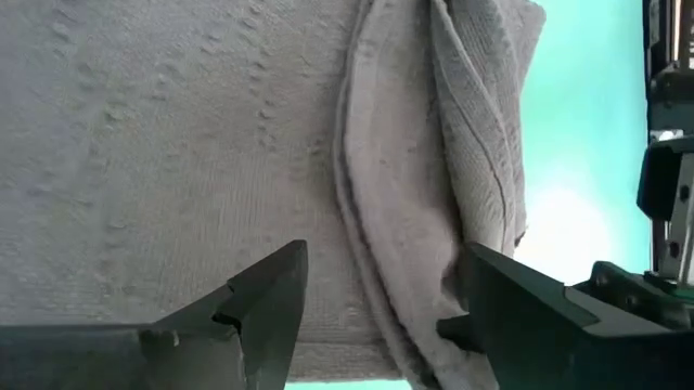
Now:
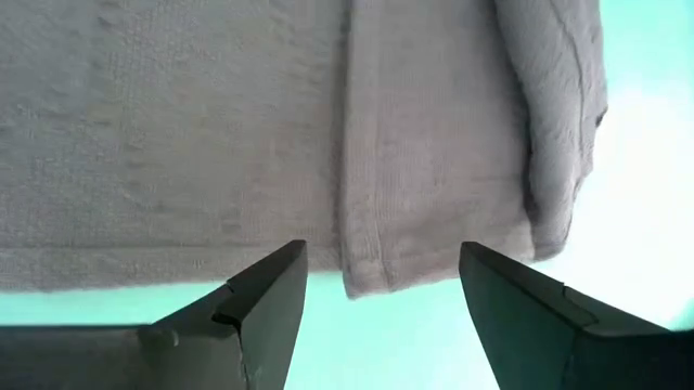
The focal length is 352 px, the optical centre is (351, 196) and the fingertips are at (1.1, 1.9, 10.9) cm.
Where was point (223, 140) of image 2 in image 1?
[203, 226]
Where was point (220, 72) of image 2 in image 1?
[206, 167]
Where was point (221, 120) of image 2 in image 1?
[202, 209]
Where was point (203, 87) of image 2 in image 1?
[189, 179]
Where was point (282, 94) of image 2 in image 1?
[262, 188]
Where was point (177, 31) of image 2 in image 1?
[172, 130]
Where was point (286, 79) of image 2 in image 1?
[266, 178]
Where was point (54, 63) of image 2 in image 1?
[56, 148]
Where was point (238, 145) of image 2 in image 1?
[216, 232]
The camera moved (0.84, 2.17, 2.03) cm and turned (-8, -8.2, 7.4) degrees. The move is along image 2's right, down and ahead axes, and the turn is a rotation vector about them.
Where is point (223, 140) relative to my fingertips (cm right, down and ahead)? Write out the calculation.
Match in image 1: (203, 226)
Lens distortion: small
With the camera's turn undone = (203, 226) rotated by (8, 8.2, -7.4) degrees = (261, 191)
Parallax in y = 191 − 140 = 51 px
Pixels from centre = 191 − 196 = -5 px
Depth = (focal length × move down − pixels from centre × move ahead) ÷ parallax = (352 × 2.17 − (-5) × 2.03) ÷ 51 = (763.84 − (-10.15)) ÷ 51 = 773.99 ÷ 51 = 15.2 cm
Right of the camera = (x − centre x) × depth ÷ focal length = (223 − 351) × 15.2 ÷ 352 = -5.5 cm
Down from the camera = (y − centre y) × depth ÷ focal length = (140 − 196) × 15.2 ÷ 352 = -2.4 cm
Offset = (right, down, depth) − fingertips = (-5.5, -2.4, 15.2) − (1.1, 1.9, 10.9) = (-6.6, -4.3, 4.3) cm
Is that point where the fingertips would close? no
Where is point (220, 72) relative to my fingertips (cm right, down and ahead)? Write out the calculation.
Match in image 1: (206, 167)
Lens distortion: small
With the camera's turn undone = (206, 167) rotated by (8, 8.2, -7.4) degrees = (254, 135)
Parallax in y = 135 − 72 = 63 px
Pixels from centre = 135 − 196 = -61 px
Depth = (focal length × move down − pixels from centre × move ahead) ÷ parallax = (352 × 2.17 − (-61) × 2.03) ÷ 63 = (763.84 − (-123.83)) ÷ 63 = 887.67 ÷ 63 = 14.1 cm
Right of the camera = (x − centre x) × depth ÷ focal length = (220 − 351) × 14.1 ÷ 352 = -5.2 cm
Down from the camera = (y − centre y) × depth ÷ focal length = (72 − 196) × 14.1 ÷ 352 = -5.0 cm
Offset = (right, down, depth) − fingertips = (-5.2, -5.0, 14.1) − (1.1, 1.9, 10.9) = (-6.3, -6.9, 3.2) cm
Is that point where the fingertips would close? no
